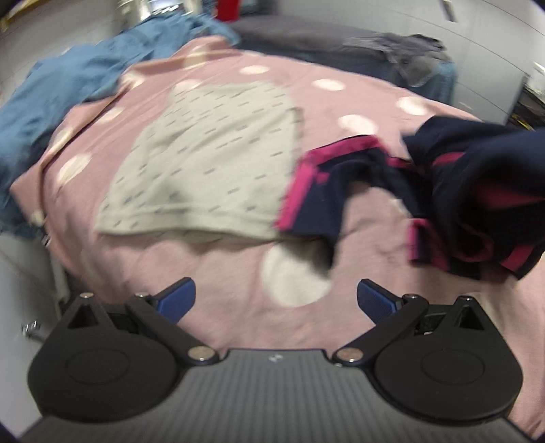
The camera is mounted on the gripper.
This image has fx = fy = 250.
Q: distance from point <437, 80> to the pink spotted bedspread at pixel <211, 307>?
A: The distance is about 1102 mm.
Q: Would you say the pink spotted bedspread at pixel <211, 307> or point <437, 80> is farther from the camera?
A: The more distant is point <437, 80>.
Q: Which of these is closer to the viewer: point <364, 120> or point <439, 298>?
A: Point <439, 298>, it seems.
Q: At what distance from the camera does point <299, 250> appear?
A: Maybe 230 mm.
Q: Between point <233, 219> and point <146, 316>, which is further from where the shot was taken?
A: Point <233, 219> is more distant.
